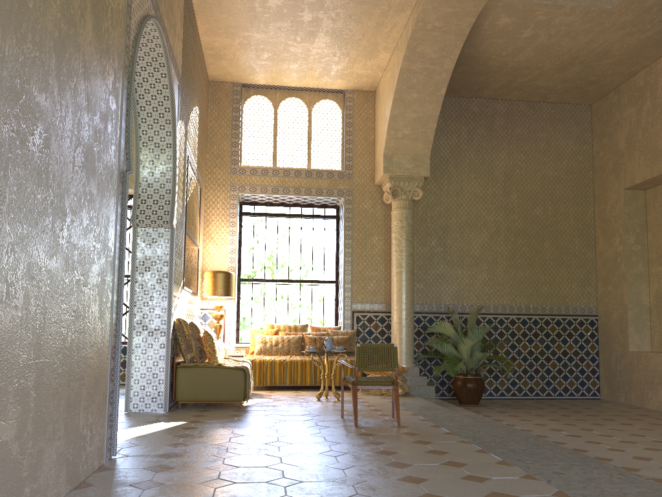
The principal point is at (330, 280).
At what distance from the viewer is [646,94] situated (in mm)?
14083

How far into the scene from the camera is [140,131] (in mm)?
9686

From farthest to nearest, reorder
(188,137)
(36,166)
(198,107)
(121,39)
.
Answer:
1. (198,107)
2. (188,137)
3. (121,39)
4. (36,166)

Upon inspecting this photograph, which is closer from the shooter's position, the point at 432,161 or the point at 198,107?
the point at 198,107

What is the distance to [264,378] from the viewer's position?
13365mm

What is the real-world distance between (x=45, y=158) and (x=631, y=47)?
13541 millimetres

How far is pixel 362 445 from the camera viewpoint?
22.8 ft

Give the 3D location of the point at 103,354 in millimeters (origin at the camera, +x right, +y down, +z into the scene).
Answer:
(-2261, 731, 5679)

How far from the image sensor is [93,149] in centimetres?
520

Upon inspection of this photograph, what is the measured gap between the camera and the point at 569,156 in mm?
16239

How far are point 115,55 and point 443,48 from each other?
27.7ft

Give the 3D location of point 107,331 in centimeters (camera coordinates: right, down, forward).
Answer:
(-227, 52, 582)

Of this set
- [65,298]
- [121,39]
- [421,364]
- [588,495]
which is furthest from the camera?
[421,364]

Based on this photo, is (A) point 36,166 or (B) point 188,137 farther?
(B) point 188,137

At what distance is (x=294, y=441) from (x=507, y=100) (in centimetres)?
1270

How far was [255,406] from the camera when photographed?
10512 millimetres

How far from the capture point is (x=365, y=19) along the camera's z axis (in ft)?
39.9

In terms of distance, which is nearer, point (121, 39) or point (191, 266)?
point (121, 39)

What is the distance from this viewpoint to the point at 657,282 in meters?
14.4

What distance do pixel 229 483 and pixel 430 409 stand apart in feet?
19.3

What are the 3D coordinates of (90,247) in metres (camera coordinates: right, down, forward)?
(-2.18, -0.30, 5.17)

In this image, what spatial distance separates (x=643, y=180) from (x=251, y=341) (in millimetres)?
10484

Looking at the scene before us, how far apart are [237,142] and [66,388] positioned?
11.5m
